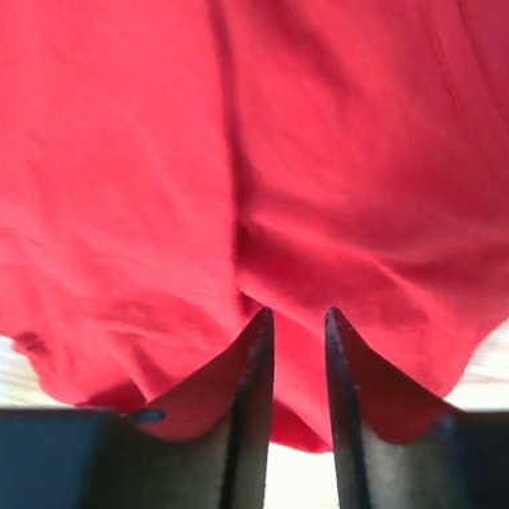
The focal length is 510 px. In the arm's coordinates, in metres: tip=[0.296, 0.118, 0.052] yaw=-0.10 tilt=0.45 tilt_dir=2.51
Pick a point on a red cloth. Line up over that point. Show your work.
Red cloth: at (181, 135)
Spot straight below the gripper: (331, 270)
Gap right in the picture ~ -0.050 m
Gap up in the picture ~ 0.039 m
Picture right, in the arm's axes = (cos(yaw), sin(yaw)) = (cos(-0.10), sin(-0.10)) = (0.995, -0.100)
Picture up, in the arm's axes = (-sin(yaw), cos(yaw)) = (0.100, 0.995)
Move = gap right * picture right + gap up * picture up = -0.050 * (0.995, -0.100) + 0.039 * (0.100, 0.995) = (-0.046, 0.044) m
Goal = tip + move = (0.296, 0.118) + (-0.046, 0.044) = (0.250, 0.162) m
Distance to move = sqrt((-0.046)**2 + 0.044**2) = 0.064 m
Lined up before the move (within 0.02 m)? 0.064 >= 0.02, so no
